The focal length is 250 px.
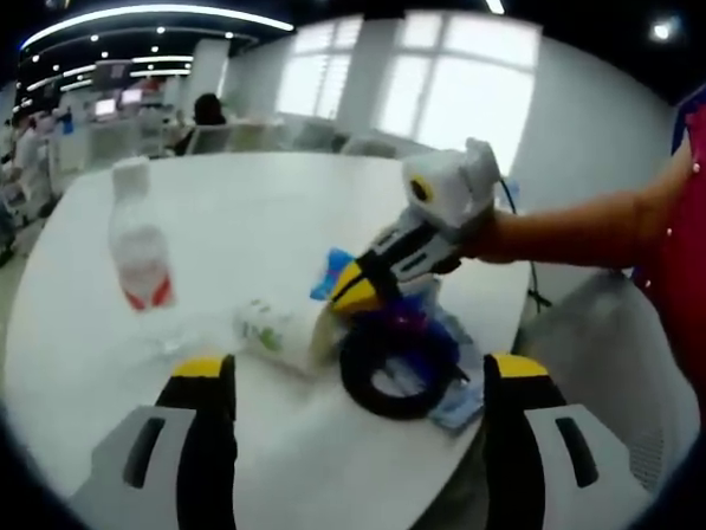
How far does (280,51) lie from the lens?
326.9 cm

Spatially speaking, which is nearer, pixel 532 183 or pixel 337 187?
pixel 337 187

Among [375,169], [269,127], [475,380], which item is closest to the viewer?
[475,380]

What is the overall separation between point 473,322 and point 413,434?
21.0cm

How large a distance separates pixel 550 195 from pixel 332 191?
2162 millimetres

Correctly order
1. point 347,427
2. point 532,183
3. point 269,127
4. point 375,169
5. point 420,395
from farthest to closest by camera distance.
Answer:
point 269,127 → point 532,183 → point 375,169 → point 420,395 → point 347,427

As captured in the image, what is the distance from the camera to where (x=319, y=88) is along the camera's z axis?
3038mm

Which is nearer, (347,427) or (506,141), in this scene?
(347,427)

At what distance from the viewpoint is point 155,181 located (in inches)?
20.81

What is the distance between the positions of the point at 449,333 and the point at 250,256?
30.3 cm

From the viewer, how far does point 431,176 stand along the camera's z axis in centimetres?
18.0

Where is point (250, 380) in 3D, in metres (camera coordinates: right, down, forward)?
(-0.093, 0.106, 0.198)

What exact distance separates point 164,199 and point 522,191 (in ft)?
8.406

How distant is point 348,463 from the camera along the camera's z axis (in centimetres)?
15.3

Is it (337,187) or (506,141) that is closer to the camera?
(337,187)

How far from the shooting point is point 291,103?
11.334 feet

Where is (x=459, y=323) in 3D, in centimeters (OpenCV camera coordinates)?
(14.0, 7.9, 30.5)

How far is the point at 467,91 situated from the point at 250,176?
7.926ft

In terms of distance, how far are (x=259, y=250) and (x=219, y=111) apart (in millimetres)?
1902

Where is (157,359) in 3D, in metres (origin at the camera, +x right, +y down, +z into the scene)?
(-0.189, 0.094, 0.176)

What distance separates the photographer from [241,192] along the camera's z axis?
568 millimetres

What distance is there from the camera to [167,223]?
37.2 cm

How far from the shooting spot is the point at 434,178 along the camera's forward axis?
0.587ft
